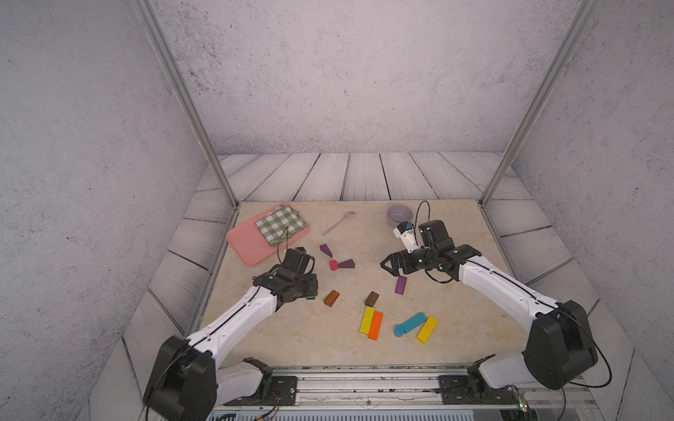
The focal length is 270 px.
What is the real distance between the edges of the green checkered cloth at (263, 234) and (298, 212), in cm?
17.8
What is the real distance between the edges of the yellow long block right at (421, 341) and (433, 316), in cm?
9.3
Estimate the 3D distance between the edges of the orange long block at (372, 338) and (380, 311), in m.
0.090
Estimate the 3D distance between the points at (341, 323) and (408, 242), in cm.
35.5
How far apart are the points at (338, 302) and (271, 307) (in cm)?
39.4
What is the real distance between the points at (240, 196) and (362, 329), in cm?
82.7
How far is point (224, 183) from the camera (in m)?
1.159
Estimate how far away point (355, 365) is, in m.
0.809
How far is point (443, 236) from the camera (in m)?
0.668
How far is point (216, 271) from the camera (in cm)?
102.8
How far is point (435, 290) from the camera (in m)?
0.949
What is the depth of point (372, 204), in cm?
124.0
